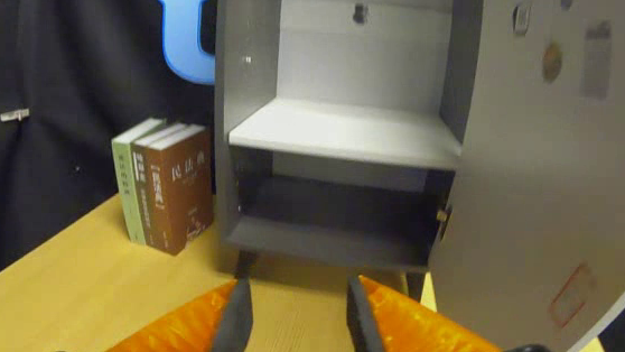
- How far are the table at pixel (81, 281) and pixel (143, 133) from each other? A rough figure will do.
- 32 centimeters.
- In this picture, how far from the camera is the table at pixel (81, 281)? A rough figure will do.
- 50 centimeters.
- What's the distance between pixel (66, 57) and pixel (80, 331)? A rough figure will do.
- 74 centimeters.
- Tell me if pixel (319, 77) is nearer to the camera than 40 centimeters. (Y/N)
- N.
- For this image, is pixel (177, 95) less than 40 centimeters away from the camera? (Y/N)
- N.
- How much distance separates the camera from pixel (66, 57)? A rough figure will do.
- 73 centimeters.
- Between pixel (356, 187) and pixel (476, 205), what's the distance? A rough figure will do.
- 38 centimeters.
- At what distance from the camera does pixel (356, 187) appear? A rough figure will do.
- 74 centimeters.
